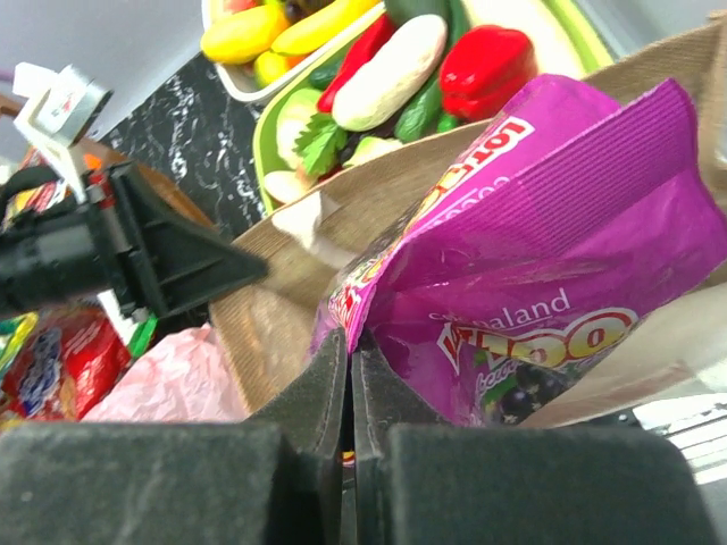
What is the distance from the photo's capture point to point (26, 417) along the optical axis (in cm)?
64.7

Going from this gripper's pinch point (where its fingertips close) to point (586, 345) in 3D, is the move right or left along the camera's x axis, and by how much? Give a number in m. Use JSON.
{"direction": "right", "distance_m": 0.068}

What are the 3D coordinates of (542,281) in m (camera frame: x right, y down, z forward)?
(0.046, 0.002, 0.128)

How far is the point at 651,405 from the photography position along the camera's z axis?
42.0 cm

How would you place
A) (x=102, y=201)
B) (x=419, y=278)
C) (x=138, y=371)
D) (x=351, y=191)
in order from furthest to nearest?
(x=138, y=371) > (x=351, y=191) > (x=102, y=201) > (x=419, y=278)

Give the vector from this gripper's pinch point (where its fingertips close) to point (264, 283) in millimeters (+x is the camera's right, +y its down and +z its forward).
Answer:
(-72, -12, 228)

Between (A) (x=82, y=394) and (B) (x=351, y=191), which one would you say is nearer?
(B) (x=351, y=191)

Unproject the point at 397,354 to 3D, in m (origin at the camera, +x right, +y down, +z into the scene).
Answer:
(0.009, 0.022, 0.135)

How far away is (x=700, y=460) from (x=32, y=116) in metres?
0.53

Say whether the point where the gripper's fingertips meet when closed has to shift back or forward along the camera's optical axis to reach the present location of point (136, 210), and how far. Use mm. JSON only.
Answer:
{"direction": "forward", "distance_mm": 155}

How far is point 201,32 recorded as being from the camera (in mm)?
812

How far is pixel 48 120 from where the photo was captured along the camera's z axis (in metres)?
0.27

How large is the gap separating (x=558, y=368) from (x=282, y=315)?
259 millimetres

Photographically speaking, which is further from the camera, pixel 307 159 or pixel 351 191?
pixel 307 159

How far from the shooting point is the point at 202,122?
2.525 ft

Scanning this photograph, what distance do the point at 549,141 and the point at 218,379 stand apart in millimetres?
472

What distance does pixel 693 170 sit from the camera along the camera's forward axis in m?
0.12

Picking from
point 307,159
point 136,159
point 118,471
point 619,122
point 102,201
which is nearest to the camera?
point 118,471

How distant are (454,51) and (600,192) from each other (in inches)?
14.41

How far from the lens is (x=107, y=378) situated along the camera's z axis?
0.63 m

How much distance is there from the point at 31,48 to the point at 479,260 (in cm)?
88.8

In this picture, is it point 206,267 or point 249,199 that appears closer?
point 206,267

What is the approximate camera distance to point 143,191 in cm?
30.2

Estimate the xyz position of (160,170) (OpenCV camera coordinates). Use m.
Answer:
(-0.328, -0.164, 0.790)

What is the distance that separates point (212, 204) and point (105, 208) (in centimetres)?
43.7

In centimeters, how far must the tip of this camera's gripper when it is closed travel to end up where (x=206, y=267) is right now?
22.0

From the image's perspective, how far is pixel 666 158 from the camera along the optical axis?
0.375 ft
